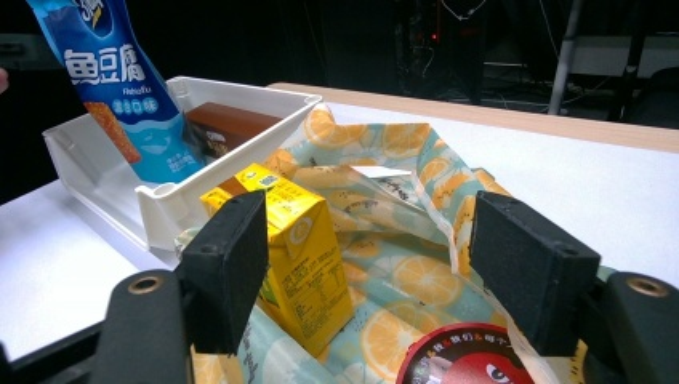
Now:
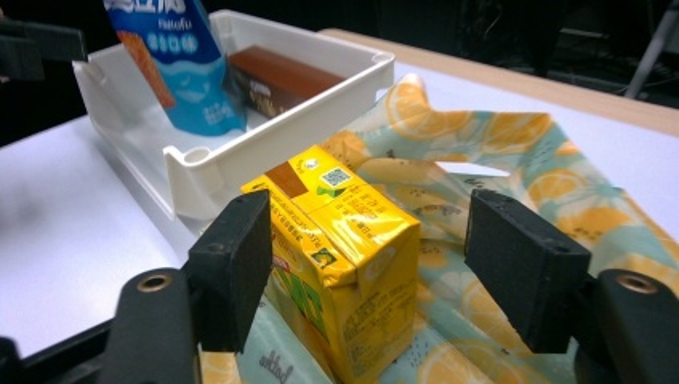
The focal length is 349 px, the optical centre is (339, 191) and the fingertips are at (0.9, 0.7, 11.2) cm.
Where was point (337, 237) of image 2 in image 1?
[270, 217]
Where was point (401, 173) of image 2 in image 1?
[328, 180]
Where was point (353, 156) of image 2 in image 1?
[284, 166]
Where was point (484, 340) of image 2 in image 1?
[406, 298]
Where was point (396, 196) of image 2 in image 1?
[328, 198]
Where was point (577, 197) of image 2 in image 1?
[444, 173]
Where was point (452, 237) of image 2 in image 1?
[378, 227]
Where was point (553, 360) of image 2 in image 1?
[462, 306]
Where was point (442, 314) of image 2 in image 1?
[375, 287]
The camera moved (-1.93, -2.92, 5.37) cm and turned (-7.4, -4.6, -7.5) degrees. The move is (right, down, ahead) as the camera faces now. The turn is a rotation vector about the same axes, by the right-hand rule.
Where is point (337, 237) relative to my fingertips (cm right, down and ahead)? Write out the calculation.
Same point in image 1: (270, 217)
Lens distortion: small
Corrected for the turn = (270, 217) rotated by (7.4, 4.6, 7.5) degrees = (299, 165)
Parallax in y = 165 - 237 = -72 px
Pixels from centre = 165 - 191 = -26 px
Depth = (focal length × move down - pixels from centre × move ahead) / parallax = (349 × (-2.92) - (-26) × 5.37) / (-72) = (-1019.08 - (-139.62)) / (-72) = -879.46 / (-72) = 12.2 cm
Right of the camera = (x - centre x) × depth / focal length = (337 - 339) × 12.2 / 349 = -0.1 cm
Down from the camera = (y - centre y) × depth / focal length = (237 - 191) × 12.2 / 349 = 1.6 cm
Offset = (right, down, depth) - fingertips = (-0.1, 1.6, 12.2) - (0.9, 0.7, 11.2) = (-1.0, 0.9, 1.0) cm
Would closing now pinch that exact spot? maybe
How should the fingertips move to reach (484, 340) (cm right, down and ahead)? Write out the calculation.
Same point in image 1: (406, 298)
Lens distortion: small
Corrected for the turn = (406, 298) rotated by (7.4, 4.6, 7.5) degrees = (421, 261)
Parallax in y = 261 - 340 = -79 px
Pixels from centre = 261 - 191 = 70 px
Depth = (focal length × move down - pixels from centre × move ahead) / parallax = (349 × (-2.92) - 70 × 5.37) / (-79) = (-1019.08 - 375.9) / (-79) = -1394.98 / (-79) = 17.7 cm
Right of the camera = (x - centre x) × depth / focal length = (484 - 339) × 17.7 / 349 = 7.4 cm
Down from the camera = (y - centre y) × depth / focal length = (340 - 191) × 17.7 / 349 = 7.6 cm
Offset = (right, down, depth) - fingertips = (7.4, 7.6, 17.7) - (0.9, 0.7, 11.2) = (6.5, 6.9, 6.5) cm
Would closing now pinch that exact spot? no
